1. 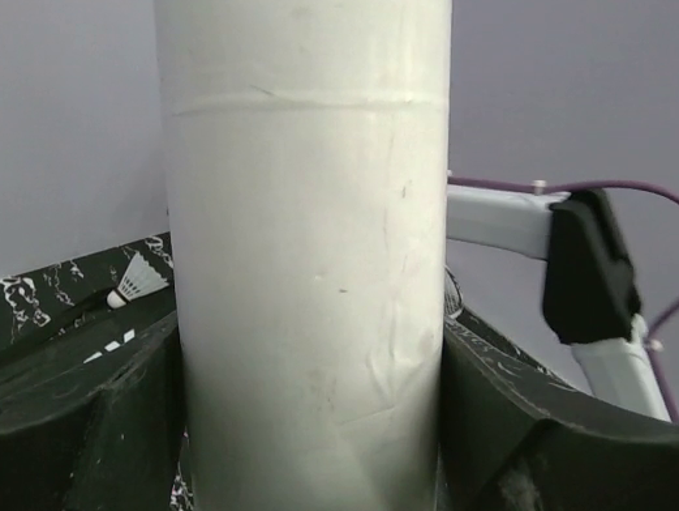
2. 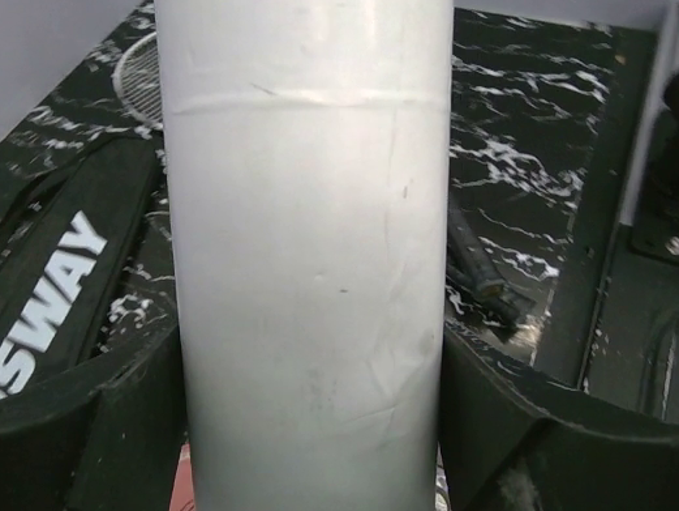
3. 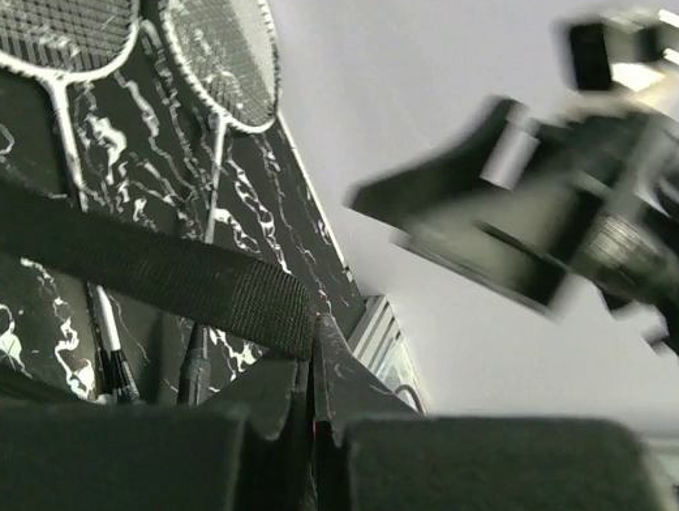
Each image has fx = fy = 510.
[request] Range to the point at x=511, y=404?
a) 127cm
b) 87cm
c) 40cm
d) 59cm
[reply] b
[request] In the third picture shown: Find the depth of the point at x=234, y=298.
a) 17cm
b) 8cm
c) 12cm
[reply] c
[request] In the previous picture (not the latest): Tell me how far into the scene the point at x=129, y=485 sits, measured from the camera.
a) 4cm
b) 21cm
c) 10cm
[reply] c
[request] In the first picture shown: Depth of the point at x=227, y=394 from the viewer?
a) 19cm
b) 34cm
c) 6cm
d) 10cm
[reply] d
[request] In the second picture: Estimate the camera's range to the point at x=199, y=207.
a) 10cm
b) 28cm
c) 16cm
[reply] a
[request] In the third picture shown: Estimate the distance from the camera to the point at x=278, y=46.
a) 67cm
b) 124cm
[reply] a
